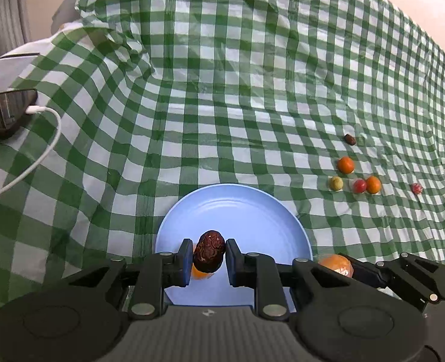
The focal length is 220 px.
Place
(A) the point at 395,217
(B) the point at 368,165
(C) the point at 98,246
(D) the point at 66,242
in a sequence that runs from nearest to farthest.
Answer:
1. (D) the point at 66,242
2. (C) the point at 98,246
3. (A) the point at 395,217
4. (B) the point at 368,165

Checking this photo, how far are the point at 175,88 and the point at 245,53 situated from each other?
0.185 m

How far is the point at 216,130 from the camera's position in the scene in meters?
0.417

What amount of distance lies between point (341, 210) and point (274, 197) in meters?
0.132

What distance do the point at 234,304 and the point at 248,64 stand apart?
1.610ft

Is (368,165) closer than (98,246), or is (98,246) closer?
(98,246)

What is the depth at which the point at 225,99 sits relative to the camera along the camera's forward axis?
1.606ft

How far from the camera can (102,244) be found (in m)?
0.228

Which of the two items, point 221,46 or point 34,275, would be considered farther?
point 221,46

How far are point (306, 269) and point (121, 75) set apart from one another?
43.0 centimetres

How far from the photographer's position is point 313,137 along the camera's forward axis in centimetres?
46.8

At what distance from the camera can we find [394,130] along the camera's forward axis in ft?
1.805

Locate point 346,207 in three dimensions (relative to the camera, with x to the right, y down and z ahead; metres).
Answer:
(0.227, 0.047, 0.361)

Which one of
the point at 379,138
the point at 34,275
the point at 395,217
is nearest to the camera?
the point at 34,275

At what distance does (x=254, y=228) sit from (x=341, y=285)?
0.229 meters

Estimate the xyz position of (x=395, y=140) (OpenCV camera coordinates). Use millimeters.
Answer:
(551, -131, 541)

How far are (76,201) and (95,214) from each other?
38mm

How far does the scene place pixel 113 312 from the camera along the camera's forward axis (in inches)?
2.01

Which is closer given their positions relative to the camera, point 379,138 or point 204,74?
point 204,74

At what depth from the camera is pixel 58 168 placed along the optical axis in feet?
0.632

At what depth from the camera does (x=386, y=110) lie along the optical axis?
549 mm

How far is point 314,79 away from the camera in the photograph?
0.512 m

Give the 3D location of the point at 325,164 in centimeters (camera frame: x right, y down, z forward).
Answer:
(20.9, -3.4, 42.1)
